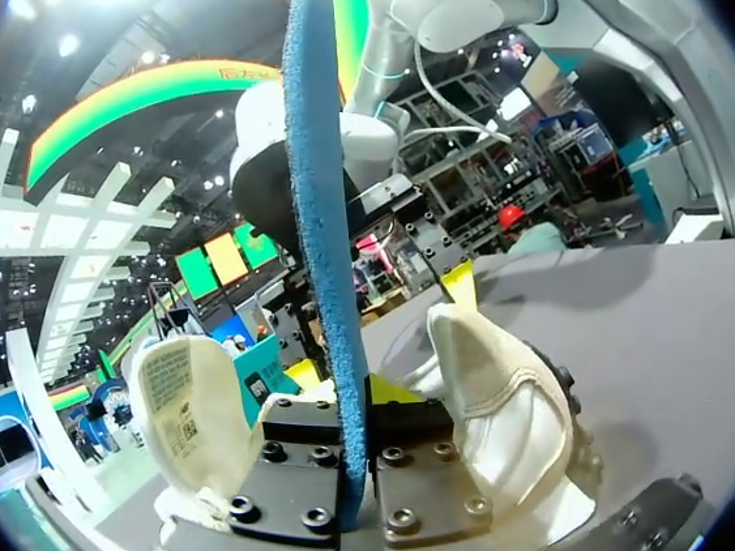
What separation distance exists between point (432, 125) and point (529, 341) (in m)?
2.432

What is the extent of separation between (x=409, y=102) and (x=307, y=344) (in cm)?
261.8

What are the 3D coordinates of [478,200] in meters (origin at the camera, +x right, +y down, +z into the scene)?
(0.987, -0.668, 2.263)

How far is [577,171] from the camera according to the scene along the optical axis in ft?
11.663

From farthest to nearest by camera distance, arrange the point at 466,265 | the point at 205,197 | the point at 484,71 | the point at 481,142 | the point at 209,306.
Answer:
the point at 209,306
the point at 205,197
the point at 484,71
the point at 481,142
the point at 466,265

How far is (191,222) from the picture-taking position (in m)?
6.227

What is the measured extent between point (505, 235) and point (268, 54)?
509.7 centimetres

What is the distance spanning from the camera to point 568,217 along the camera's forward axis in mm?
2181

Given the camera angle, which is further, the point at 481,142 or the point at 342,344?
the point at 481,142

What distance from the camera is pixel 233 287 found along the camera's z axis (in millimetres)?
7053

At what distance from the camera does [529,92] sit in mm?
4629

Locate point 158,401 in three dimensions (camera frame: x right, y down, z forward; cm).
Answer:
(-9.2, 5.5, 8.6)

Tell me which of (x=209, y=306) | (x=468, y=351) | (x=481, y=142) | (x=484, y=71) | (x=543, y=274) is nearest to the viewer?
(x=468, y=351)

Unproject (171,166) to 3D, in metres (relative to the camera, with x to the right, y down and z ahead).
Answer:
(-4.118, -2.280, 4.403)

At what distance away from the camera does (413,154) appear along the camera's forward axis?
7.807ft

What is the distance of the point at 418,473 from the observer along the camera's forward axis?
0.187 feet

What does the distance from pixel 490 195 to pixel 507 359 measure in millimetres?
2534

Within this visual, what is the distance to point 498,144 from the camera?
2196 mm

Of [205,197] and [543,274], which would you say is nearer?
[543,274]

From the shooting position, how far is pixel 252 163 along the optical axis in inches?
5.17

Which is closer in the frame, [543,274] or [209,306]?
[543,274]

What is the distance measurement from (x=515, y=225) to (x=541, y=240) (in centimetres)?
69.9

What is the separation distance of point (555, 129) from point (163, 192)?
792.1 cm
